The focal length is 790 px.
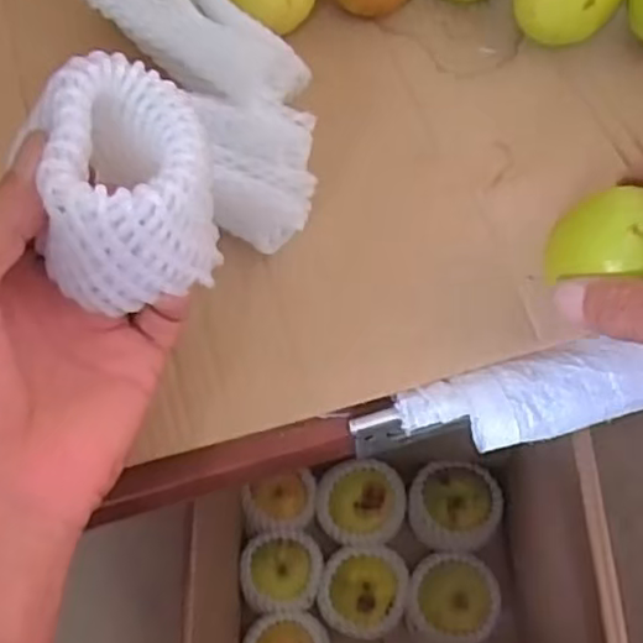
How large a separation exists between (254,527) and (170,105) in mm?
523

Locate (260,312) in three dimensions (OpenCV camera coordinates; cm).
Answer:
(-3.0, -0.4, 38.6)

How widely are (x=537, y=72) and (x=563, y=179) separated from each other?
8.2 centimetres

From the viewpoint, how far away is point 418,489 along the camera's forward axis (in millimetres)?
724

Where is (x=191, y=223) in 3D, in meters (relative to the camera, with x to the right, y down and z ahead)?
(-0.042, -0.032, 0.258)

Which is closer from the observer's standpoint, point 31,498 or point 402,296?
point 31,498

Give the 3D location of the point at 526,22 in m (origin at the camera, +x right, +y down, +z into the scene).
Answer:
(0.116, -0.169, 0.455)

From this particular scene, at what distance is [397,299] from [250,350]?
7.7cm

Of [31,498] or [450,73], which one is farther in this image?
[450,73]

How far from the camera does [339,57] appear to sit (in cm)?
46.1

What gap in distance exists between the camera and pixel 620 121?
437 mm

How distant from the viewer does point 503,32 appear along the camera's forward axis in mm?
476

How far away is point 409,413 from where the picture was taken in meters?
0.364

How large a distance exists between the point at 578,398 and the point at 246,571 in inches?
16.42

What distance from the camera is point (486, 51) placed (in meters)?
0.472

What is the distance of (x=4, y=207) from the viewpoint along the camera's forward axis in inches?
9.98

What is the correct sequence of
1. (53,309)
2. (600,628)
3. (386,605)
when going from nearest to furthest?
1. (53,309)
2. (600,628)
3. (386,605)

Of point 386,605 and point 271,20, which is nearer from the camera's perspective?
point 271,20

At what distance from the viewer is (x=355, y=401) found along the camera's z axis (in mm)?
376

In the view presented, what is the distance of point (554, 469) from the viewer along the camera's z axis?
0.576 m

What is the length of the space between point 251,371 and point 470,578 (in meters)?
0.403

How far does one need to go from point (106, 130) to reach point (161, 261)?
2.15 inches

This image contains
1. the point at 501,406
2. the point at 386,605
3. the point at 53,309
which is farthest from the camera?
the point at 386,605
